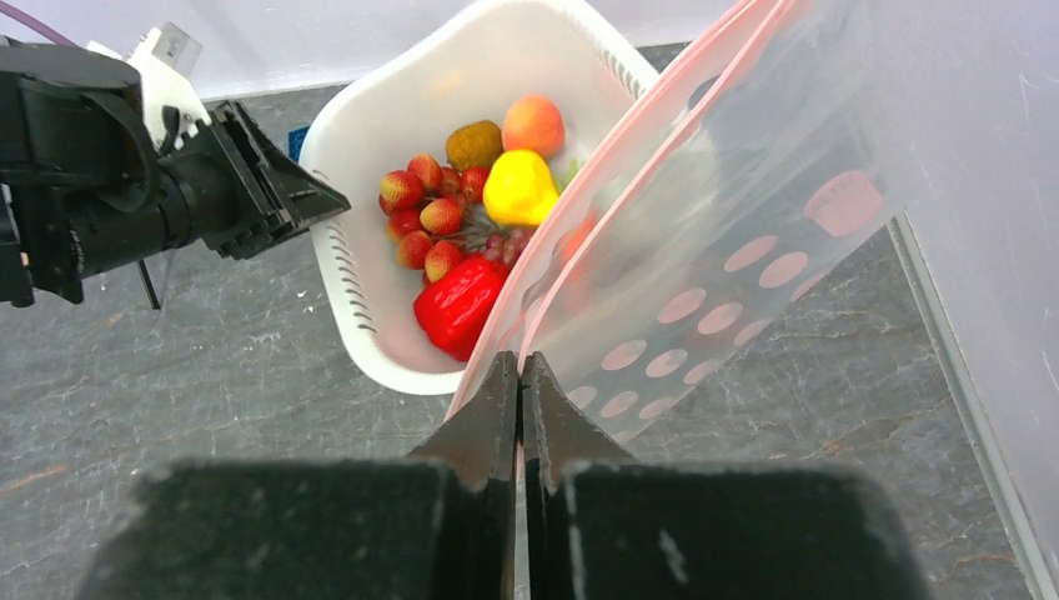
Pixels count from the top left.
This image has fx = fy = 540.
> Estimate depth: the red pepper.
Roughly 45.7 centimeters
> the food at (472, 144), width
Roughly 6.1 centimeters
